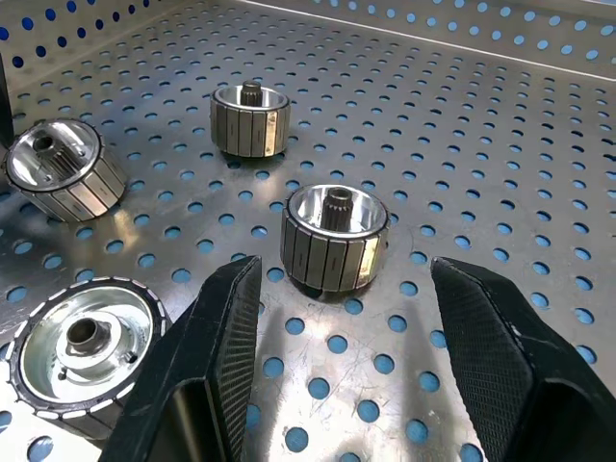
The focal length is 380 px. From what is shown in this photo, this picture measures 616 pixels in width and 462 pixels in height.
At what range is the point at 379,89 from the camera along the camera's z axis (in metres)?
0.231

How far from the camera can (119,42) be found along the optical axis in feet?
0.846

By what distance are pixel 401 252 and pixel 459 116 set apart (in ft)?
0.365

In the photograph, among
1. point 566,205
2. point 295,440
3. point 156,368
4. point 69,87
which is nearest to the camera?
point 156,368

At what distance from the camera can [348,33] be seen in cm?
28.4

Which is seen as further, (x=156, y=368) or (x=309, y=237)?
(x=309, y=237)

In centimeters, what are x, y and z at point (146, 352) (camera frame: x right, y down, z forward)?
(-3.7, 2.9, 9.0)

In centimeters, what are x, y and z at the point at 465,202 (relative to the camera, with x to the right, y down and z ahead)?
(7.1, -1.3, 16.6)

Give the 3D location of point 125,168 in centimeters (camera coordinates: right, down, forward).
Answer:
(-8.1, -2.9, 17.2)

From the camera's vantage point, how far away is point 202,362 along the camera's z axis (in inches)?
2.42

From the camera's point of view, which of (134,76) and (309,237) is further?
(134,76)

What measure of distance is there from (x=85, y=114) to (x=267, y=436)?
0.615 feet

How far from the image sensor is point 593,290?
0.139m

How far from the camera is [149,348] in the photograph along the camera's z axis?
0.090 m

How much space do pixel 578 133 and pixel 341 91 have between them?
0.443 feet

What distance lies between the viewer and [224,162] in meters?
0.180

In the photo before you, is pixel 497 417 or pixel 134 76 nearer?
pixel 497 417

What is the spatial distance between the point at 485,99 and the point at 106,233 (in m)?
0.218

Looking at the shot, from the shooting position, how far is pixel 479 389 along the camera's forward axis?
0.077 meters

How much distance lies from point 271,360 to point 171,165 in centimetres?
10.5

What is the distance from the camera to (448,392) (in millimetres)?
112

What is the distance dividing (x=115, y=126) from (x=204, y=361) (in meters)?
0.172

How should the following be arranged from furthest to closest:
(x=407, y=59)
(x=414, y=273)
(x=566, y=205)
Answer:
(x=407, y=59)
(x=566, y=205)
(x=414, y=273)
